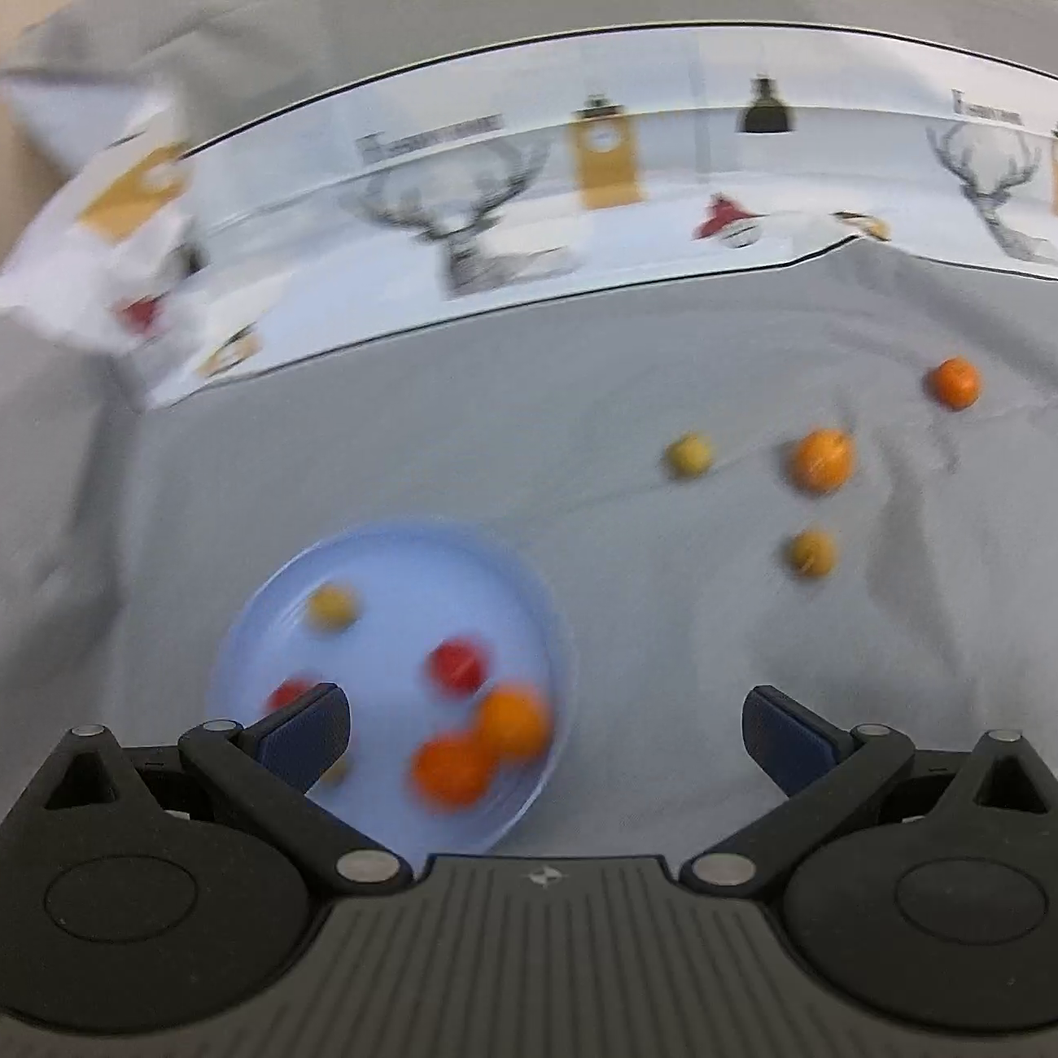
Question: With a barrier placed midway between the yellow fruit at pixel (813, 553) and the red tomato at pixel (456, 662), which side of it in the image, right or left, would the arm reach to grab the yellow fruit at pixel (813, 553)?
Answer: right

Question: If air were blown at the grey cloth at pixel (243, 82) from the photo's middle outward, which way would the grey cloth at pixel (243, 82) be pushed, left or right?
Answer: left

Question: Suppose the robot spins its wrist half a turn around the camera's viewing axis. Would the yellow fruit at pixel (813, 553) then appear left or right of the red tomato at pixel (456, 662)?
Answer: left

